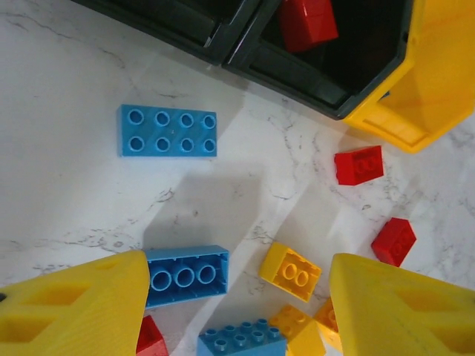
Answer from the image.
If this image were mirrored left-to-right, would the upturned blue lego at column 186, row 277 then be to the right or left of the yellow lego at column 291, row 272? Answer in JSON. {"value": "right"}
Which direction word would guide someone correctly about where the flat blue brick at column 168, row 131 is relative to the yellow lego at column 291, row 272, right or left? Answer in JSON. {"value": "left"}
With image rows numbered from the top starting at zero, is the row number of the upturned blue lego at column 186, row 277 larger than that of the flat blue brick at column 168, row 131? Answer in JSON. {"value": "yes"}
